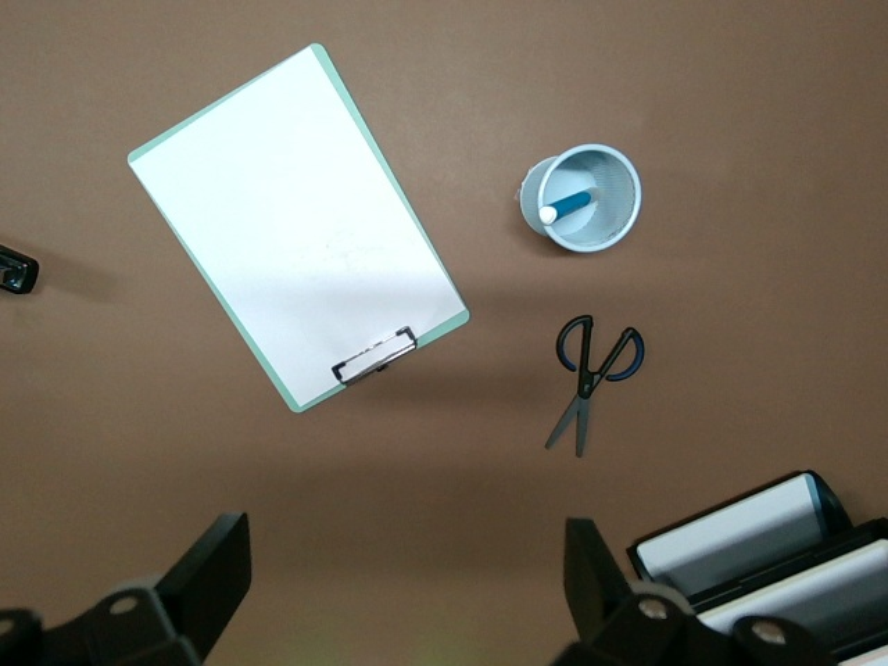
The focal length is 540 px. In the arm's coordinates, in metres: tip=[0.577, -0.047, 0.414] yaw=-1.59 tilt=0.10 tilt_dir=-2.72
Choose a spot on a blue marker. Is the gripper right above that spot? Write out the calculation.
Blue marker: at (552, 211)
Going straight down, the gripper lands at: (417, 313)
Offset right in the picture ≈ 0.113 m
Offset up in the picture ≈ 0.101 m
Picture right, in the arm's axes = (cos(yaw), sin(yaw)) = (cos(-1.59), sin(-1.59)) = (-0.019, -1.000)
Picture up, in the arm's axes = (-sin(yaw), cos(yaw)) = (1.000, -0.019)
Move = offset right × picture right + offset up × picture up = 0.113 × (-0.019, -1.000) + 0.101 × (1.000, -0.019) = (0.099, -0.115) m
Goal = tip + move = (0.577, -0.047) + (0.099, -0.115) = (0.676, -0.162) m
Length of the move = √(0.099² + (-0.115)²) = 0.152 m
Lined up (within 0.02 m)? 0.152 ≥ 0.02, so no
